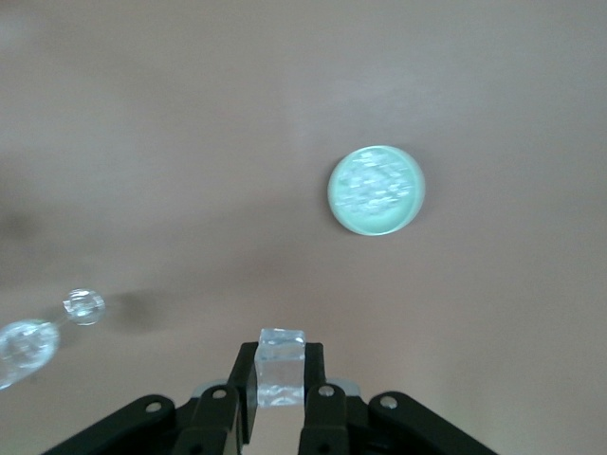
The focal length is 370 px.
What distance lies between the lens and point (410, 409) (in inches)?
4.13

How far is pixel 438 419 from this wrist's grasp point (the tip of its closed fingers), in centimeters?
7.9

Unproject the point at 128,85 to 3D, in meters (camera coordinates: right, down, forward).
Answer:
(-0.286, -0.231, 0.588)

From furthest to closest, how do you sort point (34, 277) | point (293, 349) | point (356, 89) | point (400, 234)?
point (34, 277), point (400, 234), point (356, 89), point (293, 349)

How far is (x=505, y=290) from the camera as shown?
63.1 centimetres

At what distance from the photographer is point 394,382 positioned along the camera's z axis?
68.1 cm

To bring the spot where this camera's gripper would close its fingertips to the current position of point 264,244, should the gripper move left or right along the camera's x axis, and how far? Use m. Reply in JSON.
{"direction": "left", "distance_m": 0.061}

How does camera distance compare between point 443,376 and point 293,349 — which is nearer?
point 293,349

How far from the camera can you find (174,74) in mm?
581

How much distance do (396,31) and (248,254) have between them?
1.399 ft

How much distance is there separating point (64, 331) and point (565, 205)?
918 mm

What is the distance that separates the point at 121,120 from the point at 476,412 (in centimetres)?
82.2

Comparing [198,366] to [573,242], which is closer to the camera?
[573,242]

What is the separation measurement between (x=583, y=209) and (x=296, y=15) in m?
0.555

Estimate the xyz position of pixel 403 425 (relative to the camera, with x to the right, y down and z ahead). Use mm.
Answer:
(26, 53, 98)

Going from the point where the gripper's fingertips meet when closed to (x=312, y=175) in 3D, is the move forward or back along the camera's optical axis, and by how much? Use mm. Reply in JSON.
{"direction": "forward", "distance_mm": 441}

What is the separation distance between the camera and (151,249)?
0.646m

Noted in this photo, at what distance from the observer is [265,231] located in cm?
62.9

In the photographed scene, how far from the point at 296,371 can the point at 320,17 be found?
558 mm

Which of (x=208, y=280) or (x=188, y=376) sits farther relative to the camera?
(x=188, y=376)

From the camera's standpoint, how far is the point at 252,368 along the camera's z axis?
140 millimetres

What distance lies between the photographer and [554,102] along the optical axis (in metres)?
0.563

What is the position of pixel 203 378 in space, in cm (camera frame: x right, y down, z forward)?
(-19.5, 28.6, 69.8)

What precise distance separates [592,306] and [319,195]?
512 millimetres

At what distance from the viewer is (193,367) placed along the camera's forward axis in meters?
0.694

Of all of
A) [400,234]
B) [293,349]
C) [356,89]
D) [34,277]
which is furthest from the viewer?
[34,277]

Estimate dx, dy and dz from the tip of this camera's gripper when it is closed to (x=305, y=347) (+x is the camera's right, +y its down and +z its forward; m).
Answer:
(0.011, -0.011, -0.012)
